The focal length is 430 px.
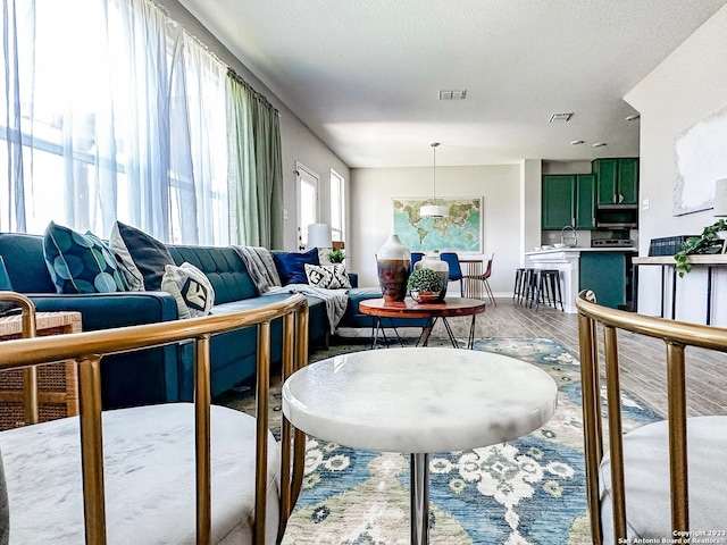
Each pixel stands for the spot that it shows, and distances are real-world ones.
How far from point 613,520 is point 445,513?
0.78m

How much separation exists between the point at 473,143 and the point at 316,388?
671 centimetres

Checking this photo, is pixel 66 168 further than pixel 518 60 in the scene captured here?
No

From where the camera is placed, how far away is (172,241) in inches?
114

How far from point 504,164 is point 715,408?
22.5ft

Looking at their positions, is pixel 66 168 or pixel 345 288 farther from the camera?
pixel 345 288

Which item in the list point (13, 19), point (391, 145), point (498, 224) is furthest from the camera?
point (498, 224)

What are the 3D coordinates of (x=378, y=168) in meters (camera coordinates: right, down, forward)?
(0.31, -2.08, 8.57)

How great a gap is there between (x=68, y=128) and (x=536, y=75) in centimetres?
400

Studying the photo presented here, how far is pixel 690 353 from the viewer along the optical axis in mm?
3236

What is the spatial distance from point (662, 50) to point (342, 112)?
326 cm

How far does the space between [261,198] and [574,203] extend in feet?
19.5

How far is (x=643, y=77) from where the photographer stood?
425cm

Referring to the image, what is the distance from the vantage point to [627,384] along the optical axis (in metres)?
2.44

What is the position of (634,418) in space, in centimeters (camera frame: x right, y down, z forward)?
(120, 65, 190)

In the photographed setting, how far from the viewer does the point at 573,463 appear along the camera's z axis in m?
1.52

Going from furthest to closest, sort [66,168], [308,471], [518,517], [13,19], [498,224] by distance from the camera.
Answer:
[498,224] → [66,168] → [13,19] → [308,471] → [518,517]

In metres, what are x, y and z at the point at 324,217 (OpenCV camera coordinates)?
(-0.62, -0.87, 6.78)

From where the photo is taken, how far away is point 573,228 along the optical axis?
779cm

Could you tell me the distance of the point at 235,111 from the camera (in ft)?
12.4

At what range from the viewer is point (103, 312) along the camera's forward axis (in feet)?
4.61

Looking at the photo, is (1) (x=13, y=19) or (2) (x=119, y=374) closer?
(2) (x=119, y=374)

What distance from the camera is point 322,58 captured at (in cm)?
385
